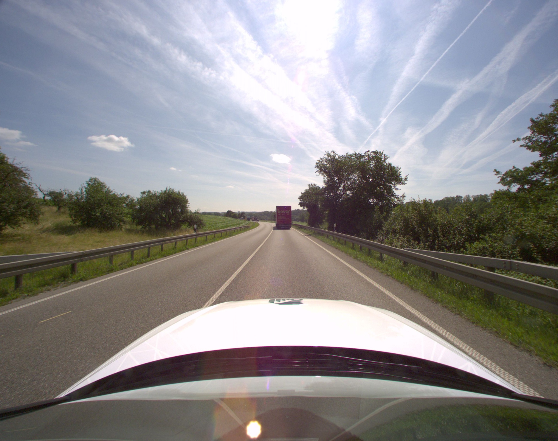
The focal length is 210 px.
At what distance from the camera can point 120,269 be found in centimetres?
693

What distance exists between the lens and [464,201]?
8801 millimetres

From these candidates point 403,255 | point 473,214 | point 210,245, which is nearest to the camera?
point 403,255

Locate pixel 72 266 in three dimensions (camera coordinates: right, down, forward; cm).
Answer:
(-632, 139, 628)

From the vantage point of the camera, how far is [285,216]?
34.8m

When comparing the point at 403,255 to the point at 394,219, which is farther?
the point at 394,219

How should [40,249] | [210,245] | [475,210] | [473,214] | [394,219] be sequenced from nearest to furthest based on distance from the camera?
[473,214] → [475,210] → [210,245] → [394,219] → [40,249]

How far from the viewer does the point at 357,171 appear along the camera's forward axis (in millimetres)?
24942

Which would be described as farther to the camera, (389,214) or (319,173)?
(319,173)

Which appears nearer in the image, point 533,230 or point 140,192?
point 533,230

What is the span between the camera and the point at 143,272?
21.1ft

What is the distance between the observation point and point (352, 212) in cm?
2084

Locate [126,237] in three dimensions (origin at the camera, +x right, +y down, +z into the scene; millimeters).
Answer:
(-17716, 2003, 23615)

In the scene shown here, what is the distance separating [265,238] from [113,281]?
12.6m

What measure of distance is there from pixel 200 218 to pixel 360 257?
110 ft

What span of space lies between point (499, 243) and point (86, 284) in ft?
43.1

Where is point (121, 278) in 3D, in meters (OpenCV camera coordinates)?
(-4.50, 1.63, 5.81)

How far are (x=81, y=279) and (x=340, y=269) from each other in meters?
7.26

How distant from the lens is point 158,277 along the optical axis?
5753 mm

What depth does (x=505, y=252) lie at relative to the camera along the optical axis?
661 centimetres

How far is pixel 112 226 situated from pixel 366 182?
108 feet

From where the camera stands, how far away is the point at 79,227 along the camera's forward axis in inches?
1117

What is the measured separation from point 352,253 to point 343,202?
1489cm
